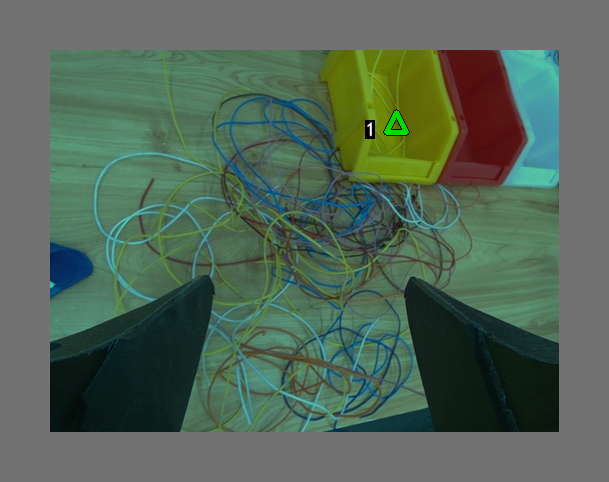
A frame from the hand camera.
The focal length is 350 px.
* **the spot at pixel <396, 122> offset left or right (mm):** 111 to the right
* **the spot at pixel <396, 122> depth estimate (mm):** 452
